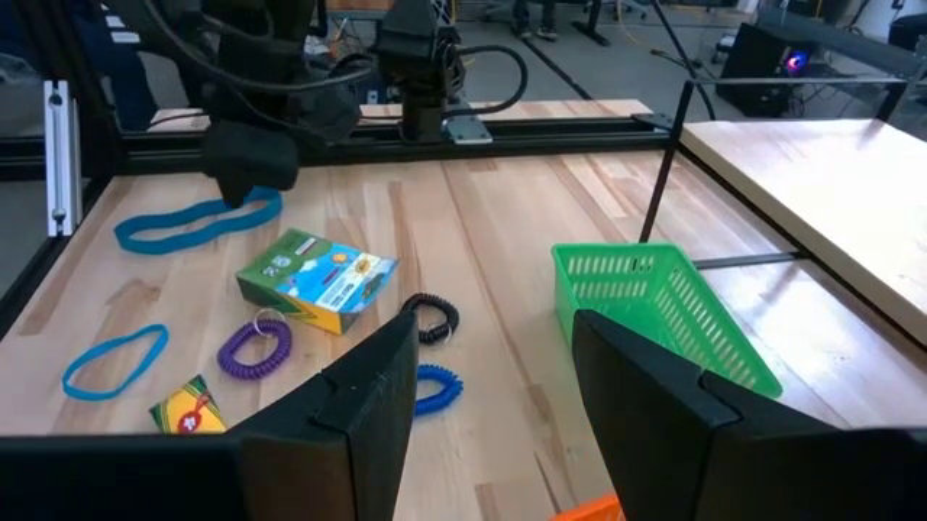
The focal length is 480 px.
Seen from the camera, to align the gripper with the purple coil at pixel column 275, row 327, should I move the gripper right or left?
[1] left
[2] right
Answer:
1
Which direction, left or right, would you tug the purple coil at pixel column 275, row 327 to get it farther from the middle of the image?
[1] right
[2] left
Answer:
2
